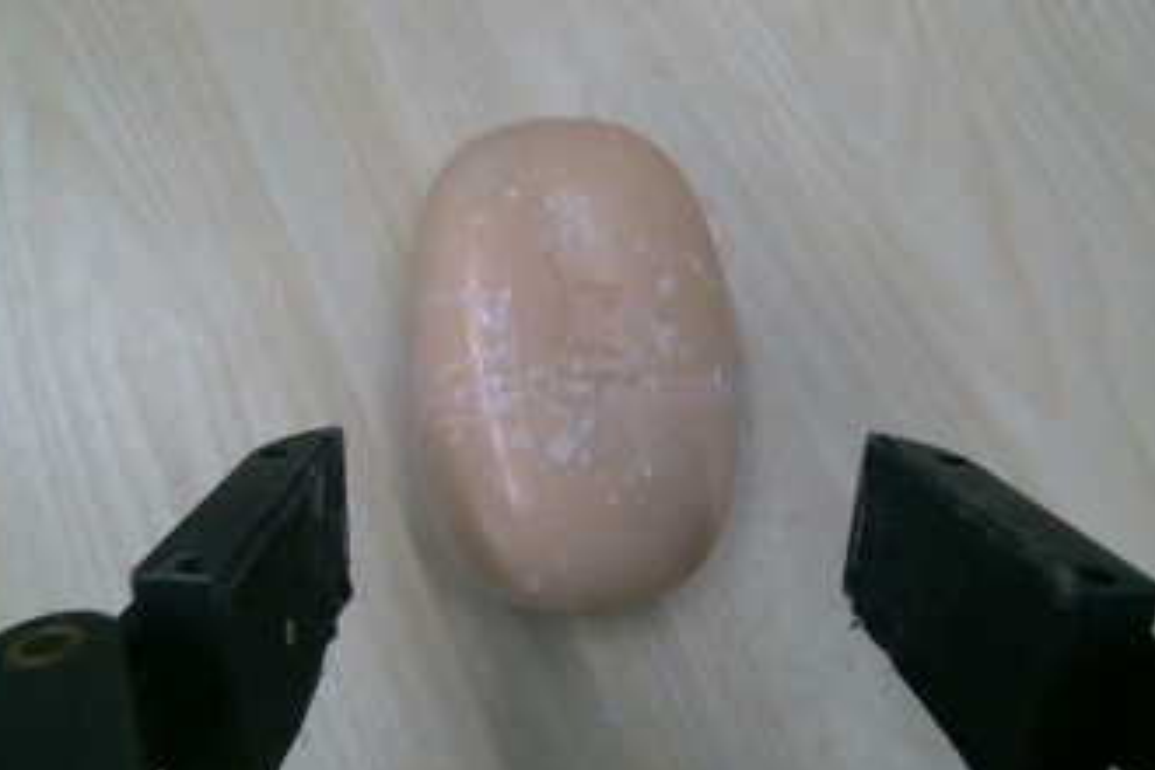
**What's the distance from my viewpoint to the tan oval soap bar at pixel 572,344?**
12.6 cm

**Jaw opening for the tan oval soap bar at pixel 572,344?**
5.6 cm

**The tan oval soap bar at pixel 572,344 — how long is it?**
8.8 cm

